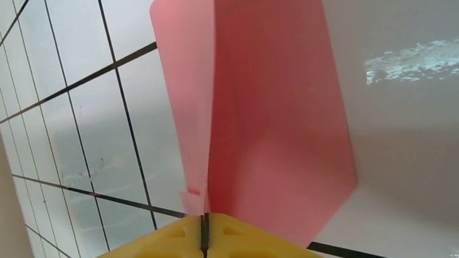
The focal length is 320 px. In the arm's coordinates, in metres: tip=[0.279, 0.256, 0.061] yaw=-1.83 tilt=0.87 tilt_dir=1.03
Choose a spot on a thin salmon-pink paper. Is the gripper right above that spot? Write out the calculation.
Thin salmon-pink paper: pixel (278, 163)
Spot straight below the gripper: (299, 180)
Gap right in the picture ≈ -0.010 m
Gap up in the picture ≈ 0.005 m
Picture right, in the arm's axes = (cos(yaw), sin(yaw)) = (cos(-1.83), sin(-1.83)) = (-0.256, -0.967)
Picture up, in the arm's axes = (-sin(yaw), cos(yaw)) = (0.967, -0.256)
Move = gap right * picture right + gap up * picture up = -0.010 * (-0.256, -0.967) + 0.005 * (0.967, -0.256) = (0.007, 0.008) m
New position = tip + move = (0.279, 0.256) + (0.007, 0.008) = (0.286, 0.264) m
Distance to move = sqrt(0.007^2 + 0.008^2) = 0.011 m
Lined up (within 0.02 m)? 0.011 < 0.02, so yes
